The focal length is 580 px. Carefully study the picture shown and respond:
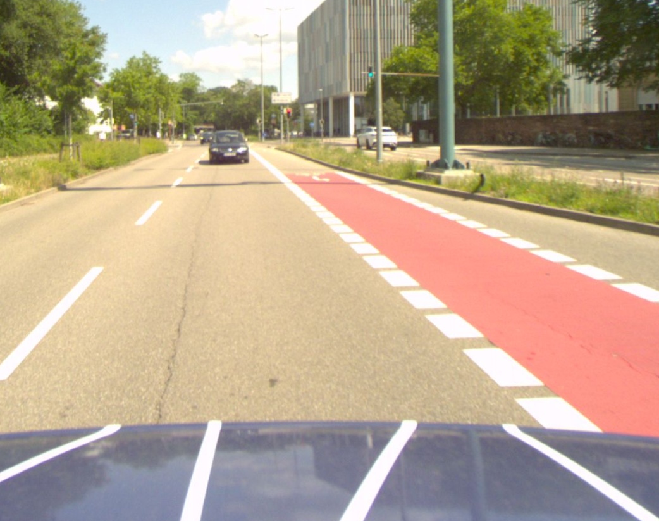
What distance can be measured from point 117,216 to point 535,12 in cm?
5369

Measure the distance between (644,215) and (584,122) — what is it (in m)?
33.9

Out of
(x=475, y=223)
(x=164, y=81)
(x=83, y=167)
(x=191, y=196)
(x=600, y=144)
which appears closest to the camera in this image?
(x=475, y=223)

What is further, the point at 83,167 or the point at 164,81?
the point at 164,81

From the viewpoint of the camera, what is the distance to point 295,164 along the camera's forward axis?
23698 mm

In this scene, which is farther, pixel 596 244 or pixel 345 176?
pixel 345 176

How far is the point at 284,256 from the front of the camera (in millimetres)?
7604

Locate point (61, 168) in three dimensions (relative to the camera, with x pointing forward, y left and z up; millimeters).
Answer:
(16288, 8264, 2637)

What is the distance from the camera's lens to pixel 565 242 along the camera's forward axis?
27.6 ft

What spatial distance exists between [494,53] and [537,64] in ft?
15.0

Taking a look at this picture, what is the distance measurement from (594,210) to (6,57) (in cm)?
3221

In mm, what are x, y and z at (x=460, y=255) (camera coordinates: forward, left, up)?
(7653, -1490, 116)

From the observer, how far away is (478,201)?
37.4 feet

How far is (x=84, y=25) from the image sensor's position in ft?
146

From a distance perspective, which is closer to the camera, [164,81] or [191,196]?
[191,196]

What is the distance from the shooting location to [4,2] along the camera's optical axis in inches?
914

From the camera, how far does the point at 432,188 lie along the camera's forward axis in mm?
13179

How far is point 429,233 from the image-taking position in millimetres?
8981

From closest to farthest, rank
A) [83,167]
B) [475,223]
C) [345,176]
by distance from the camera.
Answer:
[475,223] < [345,176] < [83,167]

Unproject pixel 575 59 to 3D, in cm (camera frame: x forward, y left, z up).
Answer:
(3462, -1366, 1160)

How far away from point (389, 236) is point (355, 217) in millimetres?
1850

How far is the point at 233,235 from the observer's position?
29.5 ft

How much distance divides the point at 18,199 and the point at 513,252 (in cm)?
1010
